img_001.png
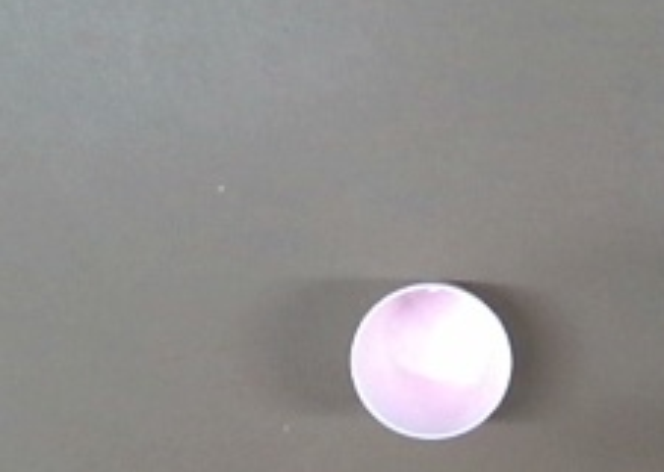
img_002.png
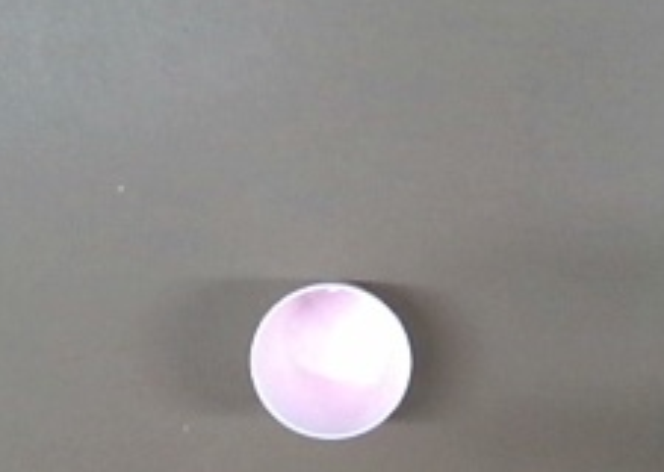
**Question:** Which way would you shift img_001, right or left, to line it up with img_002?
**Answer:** left

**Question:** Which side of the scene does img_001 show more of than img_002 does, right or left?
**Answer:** left

